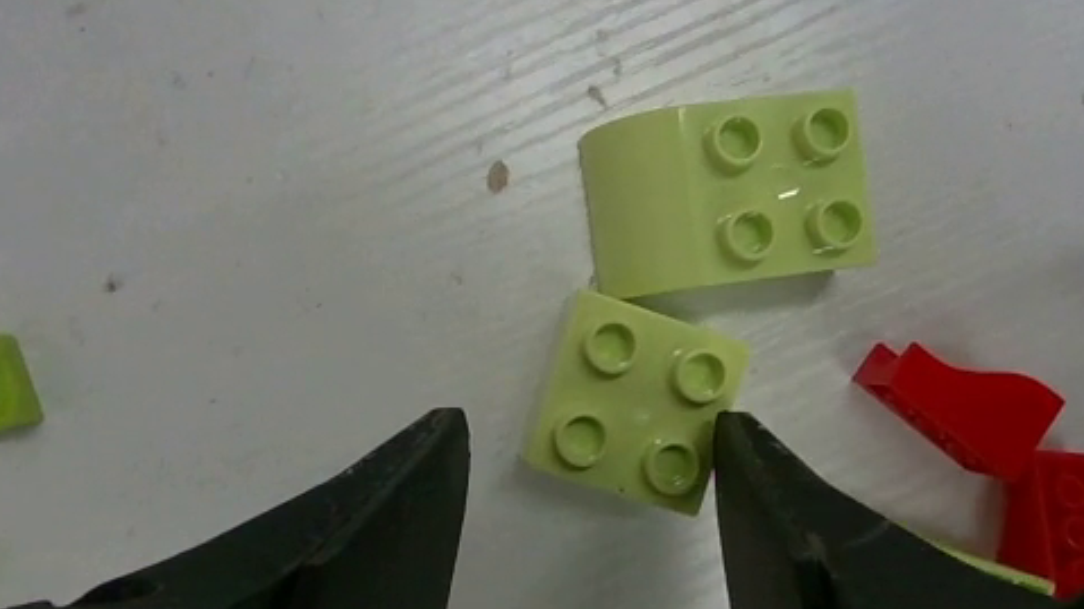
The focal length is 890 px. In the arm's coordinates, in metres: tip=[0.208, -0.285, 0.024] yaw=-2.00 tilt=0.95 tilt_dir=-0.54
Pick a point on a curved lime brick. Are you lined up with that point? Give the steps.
Curved lime brick: pixel (732, 193)
Where the gripper would land if lowered vertically: (602, 430)
Error right in the picture: about 0.022 m
Error up in the picture: about 0.040 m
Picture right, in the arm's axes = (cos(yaw), sin(yaw)) = (cos(-2.00), sin(-2.00)) = (-0.416, -0.909)
Picture up, in the arm's axes = (-sin(yaw), cos(yaw)) = (0.909, -0.416)
Move = error right * picture right + error up * picture up = 0.022 * (-0.416, -0.909) + 0.040 * (0.909, -0.416) = (0.027, -0.037) m
Goal = tip + move = (0.208, -0.285) + (0.027, -0.037) = (0.235, -0.322) m
Distance to move = sqrt(0.027^2 + (-0.037)^2) = 0.046 m
Lined up (within 0.02 m)? 0.046 >= 0.02, so no
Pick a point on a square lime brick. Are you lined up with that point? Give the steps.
Square lime brick: pixel (639, 397)
Where the gripper would land if lowered vertically: (602, 430)
Error right in the picture: about 0.006 m
Error up in the picture: about 0.005 m
Picture right, in the arm's axes = (cos(yaw), sin(yaw)) = (cos(-2.00), sin(-2.00)) = (-0.416, -0.909)
Picture up, in the arm's axes = (-sin(yaw), cos(yaw)) = (0.909, -0.416)
Move = error right * picture right + error up * picture up = 0.006 * (-0.416, -0.909) + 0.005 * (0.909, -0.416) = (0.002, -0.008) m
Goal = tip + move = (0.208, -0.285) + (0.002, -0.008) = (0.210, -0.293) m
Distance to move = sqrt(0.002^2 + (-0.008)^2) = 0.008 m
Lined up (within 0.02 m)? 0.008 < 0.02, so yes
